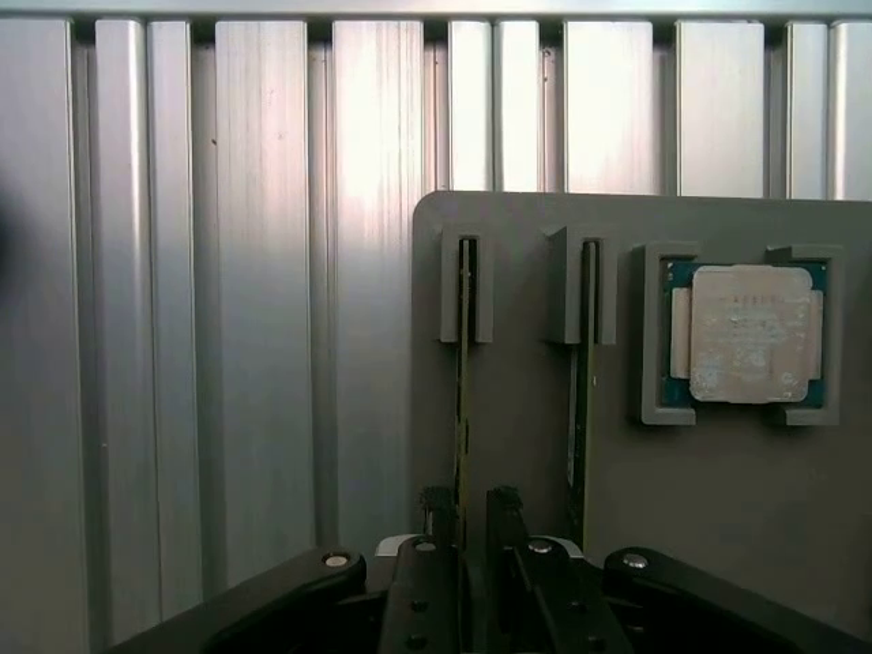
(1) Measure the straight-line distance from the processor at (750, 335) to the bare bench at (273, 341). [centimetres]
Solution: Roughly 15.5 cm.
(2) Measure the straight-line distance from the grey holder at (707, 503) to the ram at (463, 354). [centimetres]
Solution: Roughly 10.1 cm.
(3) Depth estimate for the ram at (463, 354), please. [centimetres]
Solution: That's 15.7 cm.
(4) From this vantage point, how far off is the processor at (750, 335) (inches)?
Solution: About 6.5 in from the camera.
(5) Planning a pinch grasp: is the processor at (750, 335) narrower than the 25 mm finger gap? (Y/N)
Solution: N
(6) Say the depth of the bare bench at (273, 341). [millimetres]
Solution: Estimated at 184 mm.
